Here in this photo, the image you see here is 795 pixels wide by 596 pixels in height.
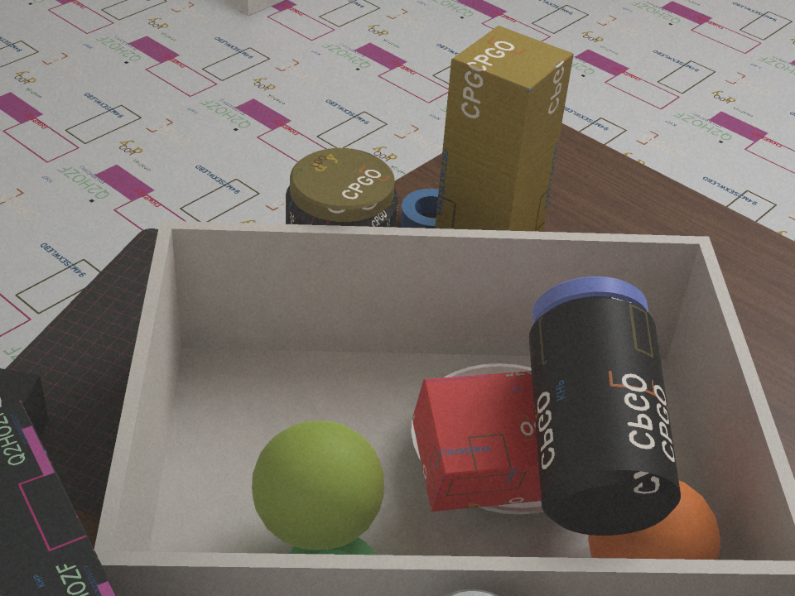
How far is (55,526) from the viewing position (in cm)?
55.8

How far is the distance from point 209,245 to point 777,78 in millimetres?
1973

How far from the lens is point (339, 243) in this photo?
875 millimetres

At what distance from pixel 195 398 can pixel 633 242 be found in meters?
0.342

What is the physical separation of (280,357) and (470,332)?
0.487 ft

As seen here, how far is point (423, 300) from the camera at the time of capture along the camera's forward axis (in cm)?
91.3

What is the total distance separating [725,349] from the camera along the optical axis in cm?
82.0

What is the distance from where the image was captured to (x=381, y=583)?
0.661 metres

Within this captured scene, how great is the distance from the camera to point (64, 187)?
83.82 inches

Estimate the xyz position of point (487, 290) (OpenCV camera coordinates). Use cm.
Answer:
(6.7, -0.6, 90.8)

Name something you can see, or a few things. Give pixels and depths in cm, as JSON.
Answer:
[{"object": "jar", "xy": [600, 409], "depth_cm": 68.5}]

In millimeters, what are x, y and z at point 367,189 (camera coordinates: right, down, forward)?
(-22, -80, 888)

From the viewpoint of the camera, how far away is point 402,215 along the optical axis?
1065 mm

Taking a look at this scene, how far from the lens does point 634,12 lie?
2.746 m

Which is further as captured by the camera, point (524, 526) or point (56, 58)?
point (56, 58)

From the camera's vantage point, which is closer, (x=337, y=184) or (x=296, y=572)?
(x=296, y=572)

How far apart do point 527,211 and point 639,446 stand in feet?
1.156

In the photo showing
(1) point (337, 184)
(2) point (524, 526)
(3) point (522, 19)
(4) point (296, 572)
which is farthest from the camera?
(3) point (522, 19)
